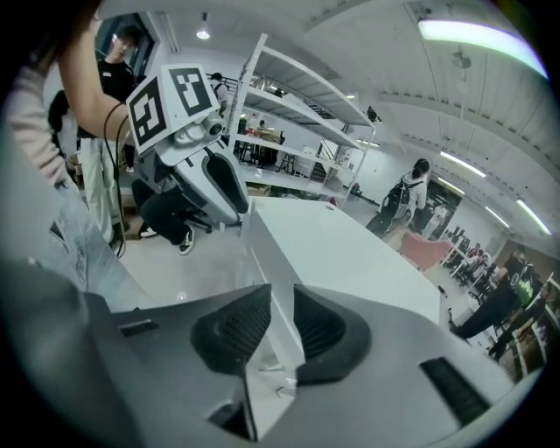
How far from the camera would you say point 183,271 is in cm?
90.6

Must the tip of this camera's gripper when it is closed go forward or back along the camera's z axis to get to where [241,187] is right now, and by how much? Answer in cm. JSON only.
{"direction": "forward", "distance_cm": 7.8}

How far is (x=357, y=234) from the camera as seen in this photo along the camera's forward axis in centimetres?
58.3

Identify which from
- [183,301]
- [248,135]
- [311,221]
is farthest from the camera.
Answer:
[248,135]

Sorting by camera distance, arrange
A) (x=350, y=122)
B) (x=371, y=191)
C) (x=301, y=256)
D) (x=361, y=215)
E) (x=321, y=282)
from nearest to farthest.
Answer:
(x=321, y=282), (x=301, y=256), (x=350, y=122), (x=361, y=215), (x=371, y=191)

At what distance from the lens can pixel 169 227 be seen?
0.943 m

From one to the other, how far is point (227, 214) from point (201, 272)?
1110mm

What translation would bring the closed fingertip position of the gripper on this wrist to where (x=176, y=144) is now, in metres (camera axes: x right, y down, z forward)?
(-0.107, -0.134, 0.001)

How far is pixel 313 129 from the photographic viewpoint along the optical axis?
173.0cm

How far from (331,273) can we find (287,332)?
0.181 metres

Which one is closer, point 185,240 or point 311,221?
point 311,221

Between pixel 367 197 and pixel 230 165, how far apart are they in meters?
6.630

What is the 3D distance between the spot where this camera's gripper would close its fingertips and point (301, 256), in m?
0.257

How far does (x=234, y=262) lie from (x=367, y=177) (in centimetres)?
642.8

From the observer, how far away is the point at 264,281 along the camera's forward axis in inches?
11.90

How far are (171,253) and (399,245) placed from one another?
10.389 feet

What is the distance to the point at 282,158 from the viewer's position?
4478 millimetres

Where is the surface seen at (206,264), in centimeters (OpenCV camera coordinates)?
(-66.9, 40.0, 104.9)

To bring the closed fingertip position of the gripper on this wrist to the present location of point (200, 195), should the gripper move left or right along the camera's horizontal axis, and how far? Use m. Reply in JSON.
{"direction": "left", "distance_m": 0.084}

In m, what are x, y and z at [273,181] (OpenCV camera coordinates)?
(-0.096, -0.437, 1.458)

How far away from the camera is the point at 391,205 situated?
1.393m

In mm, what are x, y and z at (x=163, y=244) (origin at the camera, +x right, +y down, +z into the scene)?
(-1170, 243, 1026)

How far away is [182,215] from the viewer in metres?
1.249

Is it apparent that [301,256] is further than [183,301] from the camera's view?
No

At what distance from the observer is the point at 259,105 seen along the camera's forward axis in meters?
1.232

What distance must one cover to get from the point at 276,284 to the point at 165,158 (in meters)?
0.276

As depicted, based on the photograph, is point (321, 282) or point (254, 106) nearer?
point (321, 282)
